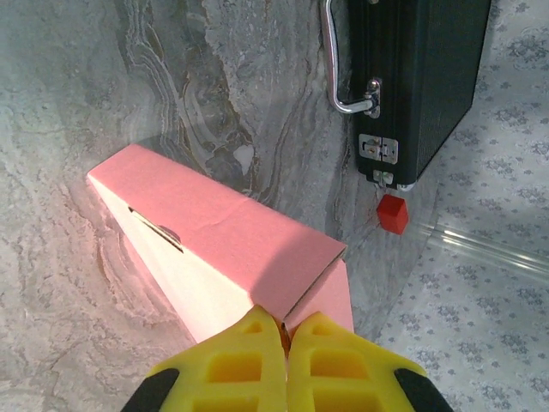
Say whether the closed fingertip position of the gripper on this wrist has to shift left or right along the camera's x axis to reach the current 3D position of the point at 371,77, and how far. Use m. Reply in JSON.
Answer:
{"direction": "right", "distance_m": 0.080}

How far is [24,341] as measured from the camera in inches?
6.26

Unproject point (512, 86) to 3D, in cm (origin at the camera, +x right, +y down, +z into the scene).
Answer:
(36.6, -18.8, 52.0)

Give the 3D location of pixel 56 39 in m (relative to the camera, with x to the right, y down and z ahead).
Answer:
(-0.090, -0.067, 0.134)

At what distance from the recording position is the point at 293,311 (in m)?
0.087

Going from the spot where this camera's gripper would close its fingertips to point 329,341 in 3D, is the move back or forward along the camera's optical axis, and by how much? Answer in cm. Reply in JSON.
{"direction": "back", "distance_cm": 2.0}

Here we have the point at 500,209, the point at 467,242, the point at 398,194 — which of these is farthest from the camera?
the point at 467,242

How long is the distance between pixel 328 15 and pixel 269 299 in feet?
0.763

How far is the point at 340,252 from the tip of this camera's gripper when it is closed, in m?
0.028

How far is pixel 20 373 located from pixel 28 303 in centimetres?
3.8

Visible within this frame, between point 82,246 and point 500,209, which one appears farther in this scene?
point 500,209

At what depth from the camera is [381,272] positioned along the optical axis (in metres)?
0.581

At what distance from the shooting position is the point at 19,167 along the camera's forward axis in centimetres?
13.7

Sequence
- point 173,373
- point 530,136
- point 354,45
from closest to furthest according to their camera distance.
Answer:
point 173,373, point 354,45, point 530,136

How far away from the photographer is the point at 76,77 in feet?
0.471

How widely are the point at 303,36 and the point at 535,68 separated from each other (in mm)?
435

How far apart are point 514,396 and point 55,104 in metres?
0.831

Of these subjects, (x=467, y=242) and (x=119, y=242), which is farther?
(x=467, y=242)

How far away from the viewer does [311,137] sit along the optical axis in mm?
294

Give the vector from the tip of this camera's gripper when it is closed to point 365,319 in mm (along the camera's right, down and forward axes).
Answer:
(152, 164, 497)

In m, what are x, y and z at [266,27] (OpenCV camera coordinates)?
(-0.008, -0.116, 0.217)

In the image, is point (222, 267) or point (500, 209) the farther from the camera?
point (500, 209)

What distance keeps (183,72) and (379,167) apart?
0.752ft

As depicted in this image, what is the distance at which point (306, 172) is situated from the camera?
0.999 ft

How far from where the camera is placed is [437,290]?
2.635 ft

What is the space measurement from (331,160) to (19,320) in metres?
0.267

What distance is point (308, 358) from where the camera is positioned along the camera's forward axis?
68 millimetres
